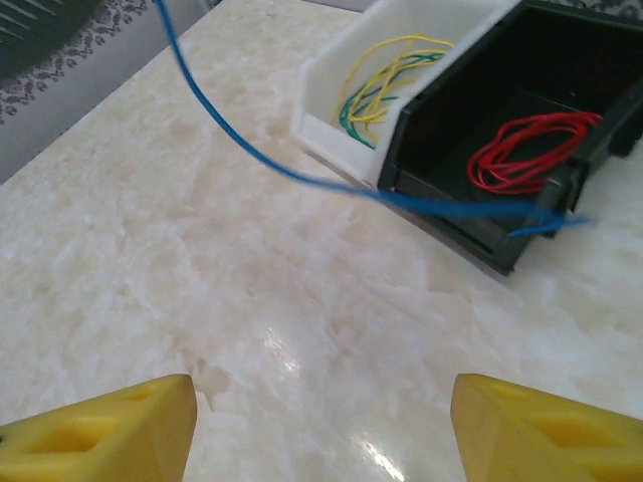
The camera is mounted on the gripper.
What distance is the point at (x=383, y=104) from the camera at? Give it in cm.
~39.4 cm.
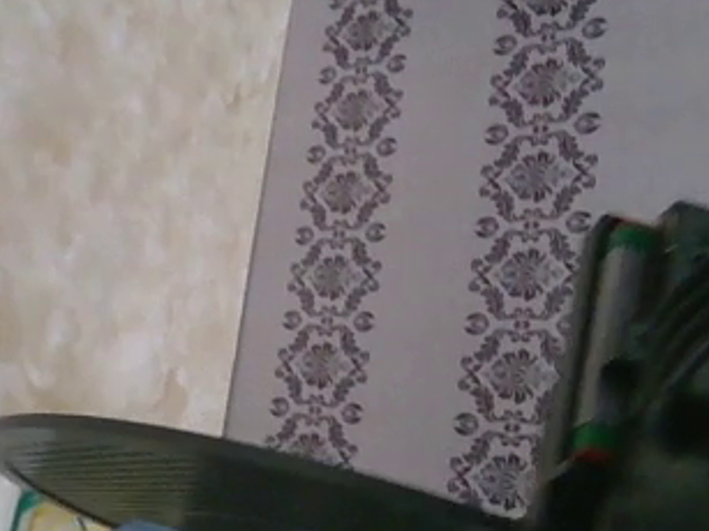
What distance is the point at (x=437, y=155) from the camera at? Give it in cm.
~59.9 cm.
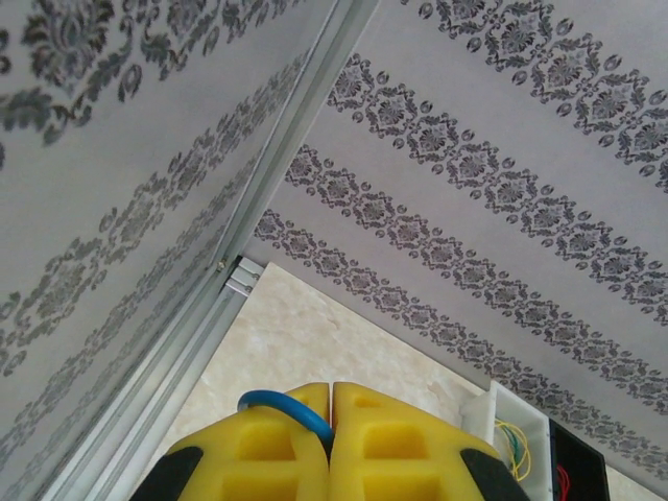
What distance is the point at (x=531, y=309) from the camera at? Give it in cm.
~62.1 cm.
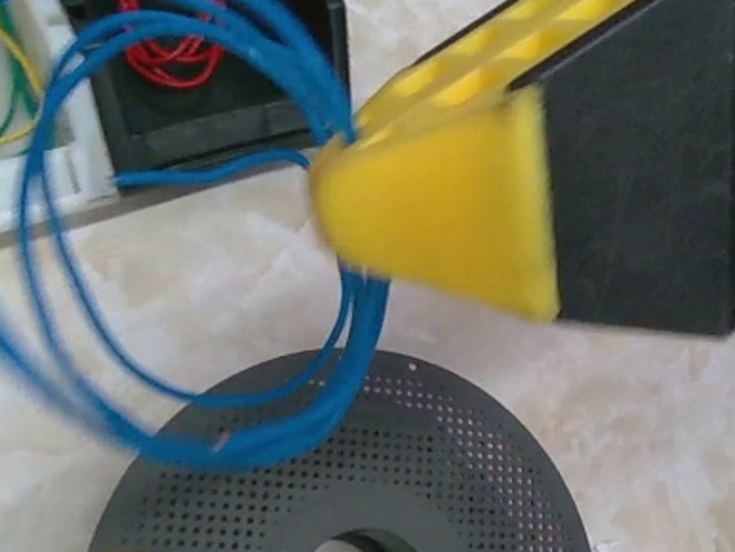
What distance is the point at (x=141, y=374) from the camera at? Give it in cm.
~34.7 cm.
